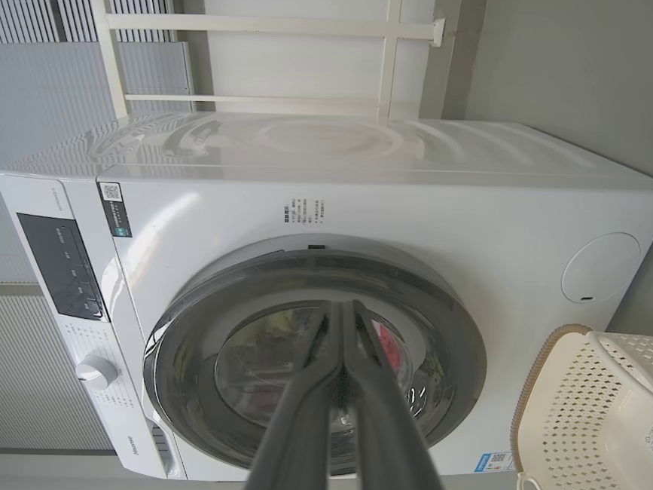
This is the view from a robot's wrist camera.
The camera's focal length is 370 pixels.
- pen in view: NO
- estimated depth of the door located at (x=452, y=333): 42.6 centimeters
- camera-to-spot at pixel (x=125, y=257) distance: 44.2 centimeters
